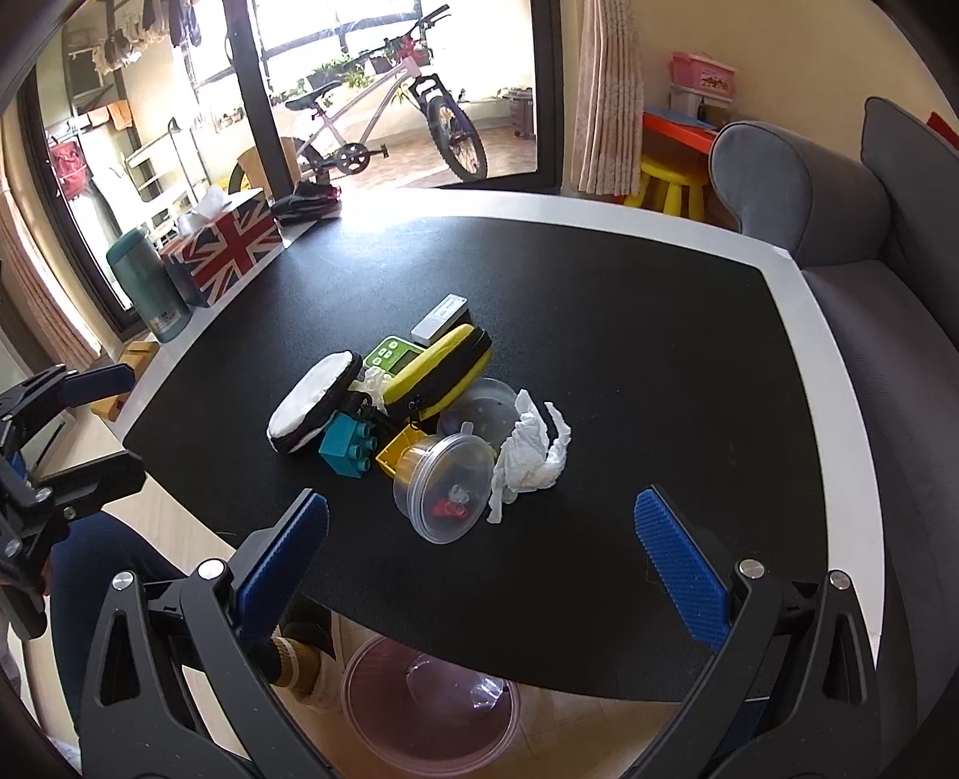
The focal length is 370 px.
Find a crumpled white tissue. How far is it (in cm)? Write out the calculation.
Location: (527, 459)
Edges: (499, 453), (561, 472)
Size in pixels = √((561 - 499)² + (472 - 453)²) = 65 px
Actual size ≈ 3.6 cm
Distance from the camera = focal length · actual size / size in pixels = 370 · 3.6 / 65 = 20.5 cm
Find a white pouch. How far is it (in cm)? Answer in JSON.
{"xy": [311, 408], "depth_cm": 21.0}
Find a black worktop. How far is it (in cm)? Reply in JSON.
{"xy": [600, 312], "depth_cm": 30.8}
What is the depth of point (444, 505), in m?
0.18
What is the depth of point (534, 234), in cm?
40.3
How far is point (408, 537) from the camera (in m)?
0.20
